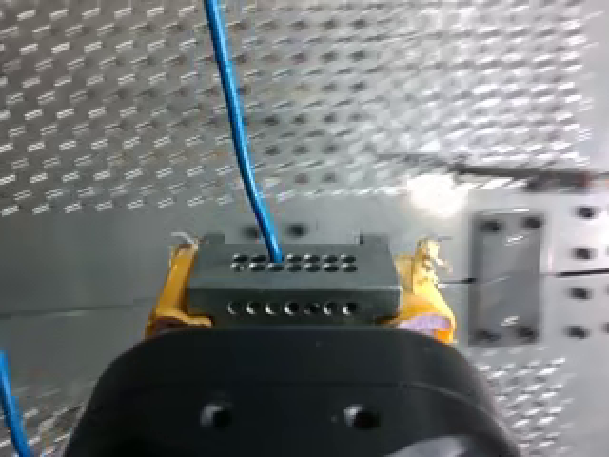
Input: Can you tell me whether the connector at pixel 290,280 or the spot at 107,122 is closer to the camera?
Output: connector at pixel 290,280
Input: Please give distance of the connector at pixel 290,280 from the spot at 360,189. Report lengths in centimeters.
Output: 29.2
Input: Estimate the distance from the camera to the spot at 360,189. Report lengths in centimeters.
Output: 39.9
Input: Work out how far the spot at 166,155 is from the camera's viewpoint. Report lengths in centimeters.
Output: 37.8
